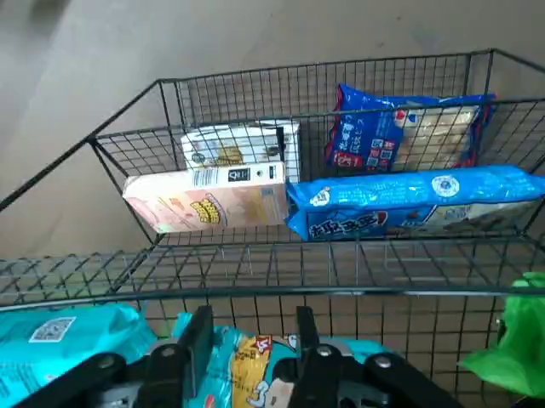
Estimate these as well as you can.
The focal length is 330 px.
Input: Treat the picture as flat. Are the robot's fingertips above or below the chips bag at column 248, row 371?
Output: above
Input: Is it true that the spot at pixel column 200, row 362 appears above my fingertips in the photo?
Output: no
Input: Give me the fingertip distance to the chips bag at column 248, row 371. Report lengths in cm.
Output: 2.2
